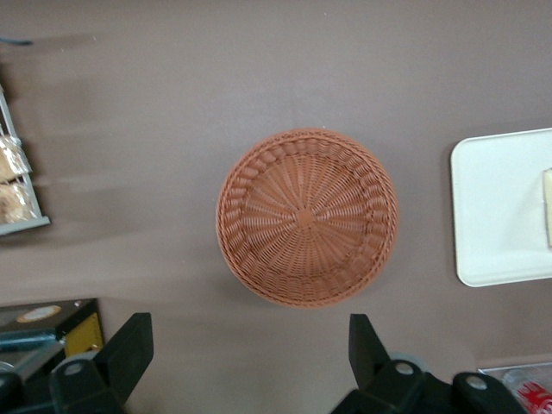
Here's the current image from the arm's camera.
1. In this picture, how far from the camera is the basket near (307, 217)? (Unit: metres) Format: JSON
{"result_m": 0.578}
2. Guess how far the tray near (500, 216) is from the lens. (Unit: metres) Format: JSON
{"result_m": 0.589}
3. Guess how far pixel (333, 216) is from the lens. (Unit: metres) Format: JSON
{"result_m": 0.577}
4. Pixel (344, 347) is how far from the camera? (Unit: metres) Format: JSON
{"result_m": 0.625}
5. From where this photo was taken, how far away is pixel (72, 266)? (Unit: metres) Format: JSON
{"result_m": 0.606}
